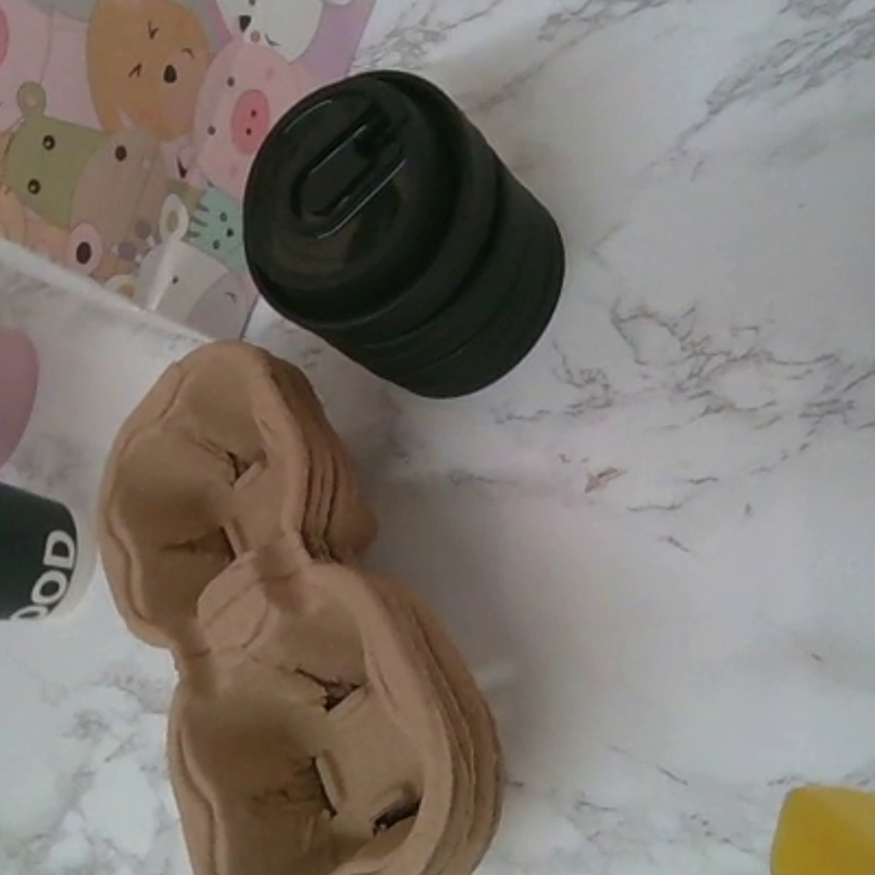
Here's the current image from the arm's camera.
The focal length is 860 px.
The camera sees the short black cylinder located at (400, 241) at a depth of 26 centimeters.
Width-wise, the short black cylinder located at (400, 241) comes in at 8 centimeters.
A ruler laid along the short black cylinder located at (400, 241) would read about 12 centimeters.
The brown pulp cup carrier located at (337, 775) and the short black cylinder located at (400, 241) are 18 centimeters apart.
